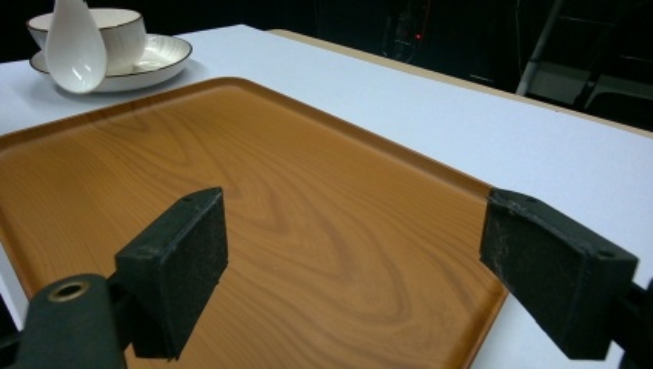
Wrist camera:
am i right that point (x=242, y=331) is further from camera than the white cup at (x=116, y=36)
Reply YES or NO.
NO
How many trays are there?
There is one tray.
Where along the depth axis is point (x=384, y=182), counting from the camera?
around 276 millimeters
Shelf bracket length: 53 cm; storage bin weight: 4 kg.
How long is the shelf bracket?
53 cm.
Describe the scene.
A brown wood-grain tray lies empty on a white table, between two dark gripper fingers. At the upper left are a white bowl or cup, a shallow dish with a dark rim, and a white spoon. The background is dark.
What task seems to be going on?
The gripper seems to be getting ready to handle the tableware or the tray, though it isn't holding anything yet.
